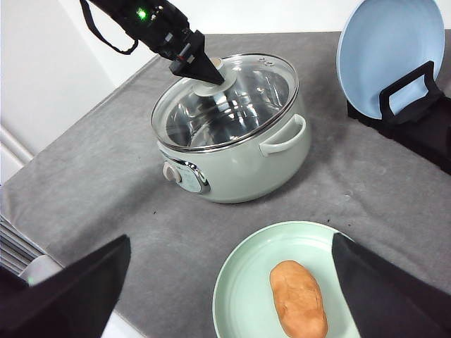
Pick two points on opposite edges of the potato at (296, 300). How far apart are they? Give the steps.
True span ≈ 5.2 cm
Edge pixels: (274, 305), (321, 295)
Apparent span = √((321 − 274)² + (305 − 295)²) = 48 px
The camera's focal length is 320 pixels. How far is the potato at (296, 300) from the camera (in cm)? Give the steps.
Distance = focal length × true span ÷ apparent span = 320 × 5.2 ÷ 48 = 34.7 cm
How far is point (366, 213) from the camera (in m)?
0.442
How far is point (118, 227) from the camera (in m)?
0.574
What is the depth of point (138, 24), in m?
0.398
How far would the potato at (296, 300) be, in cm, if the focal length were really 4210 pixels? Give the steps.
Distance = focal length × true span ÷ apparent span = 4210 × 5.2 ÷ 48 = 456.1 cm
